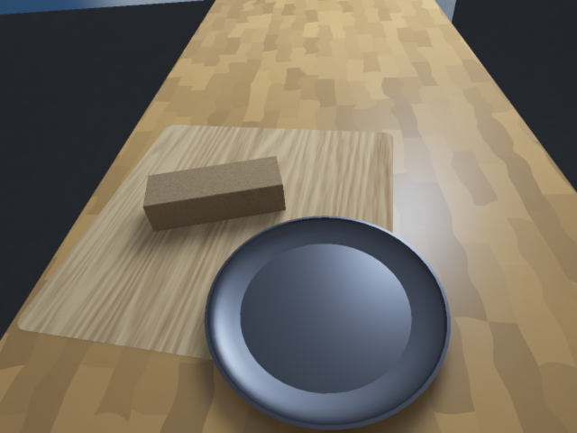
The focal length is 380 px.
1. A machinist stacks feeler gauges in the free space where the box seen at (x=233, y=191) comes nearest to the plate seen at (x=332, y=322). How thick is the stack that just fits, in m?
0.03
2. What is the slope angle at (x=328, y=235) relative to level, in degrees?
17
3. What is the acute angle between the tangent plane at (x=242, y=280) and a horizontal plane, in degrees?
16
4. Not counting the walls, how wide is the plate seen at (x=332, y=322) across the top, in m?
0.19
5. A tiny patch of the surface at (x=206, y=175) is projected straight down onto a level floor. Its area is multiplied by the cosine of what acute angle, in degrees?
0
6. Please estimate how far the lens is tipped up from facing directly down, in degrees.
46
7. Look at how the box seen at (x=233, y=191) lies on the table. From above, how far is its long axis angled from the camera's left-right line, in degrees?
9
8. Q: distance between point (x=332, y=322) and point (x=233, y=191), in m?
0.16
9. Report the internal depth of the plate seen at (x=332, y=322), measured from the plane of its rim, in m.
0.01
